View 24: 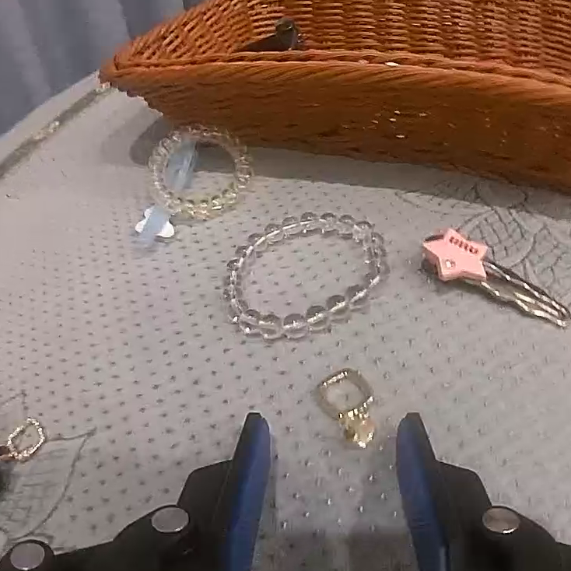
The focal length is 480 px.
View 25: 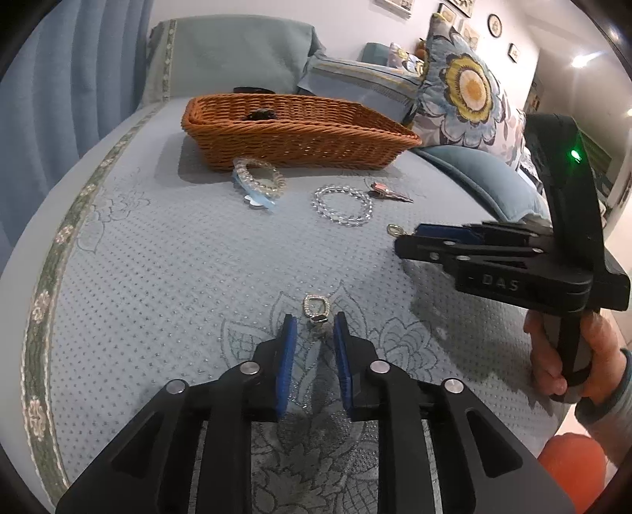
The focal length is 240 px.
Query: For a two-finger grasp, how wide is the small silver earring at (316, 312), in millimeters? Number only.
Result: 15
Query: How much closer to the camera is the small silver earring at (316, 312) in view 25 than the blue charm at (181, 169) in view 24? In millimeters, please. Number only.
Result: 78
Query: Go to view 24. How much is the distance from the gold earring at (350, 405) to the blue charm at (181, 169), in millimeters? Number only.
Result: 147
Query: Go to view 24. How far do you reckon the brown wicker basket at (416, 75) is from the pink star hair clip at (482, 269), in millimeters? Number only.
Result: 72
